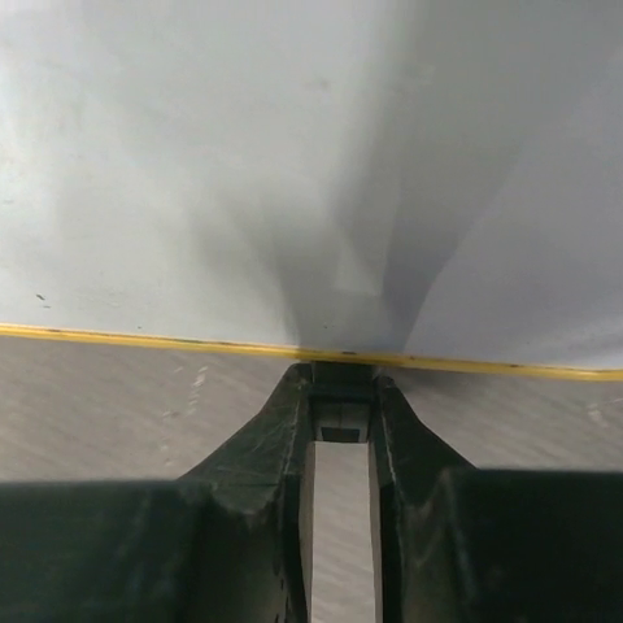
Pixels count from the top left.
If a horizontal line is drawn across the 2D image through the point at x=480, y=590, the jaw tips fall above it.
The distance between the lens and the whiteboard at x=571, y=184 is 7.8 centimetres.
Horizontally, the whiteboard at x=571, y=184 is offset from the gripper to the right.
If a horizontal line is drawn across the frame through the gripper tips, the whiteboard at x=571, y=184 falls above it.
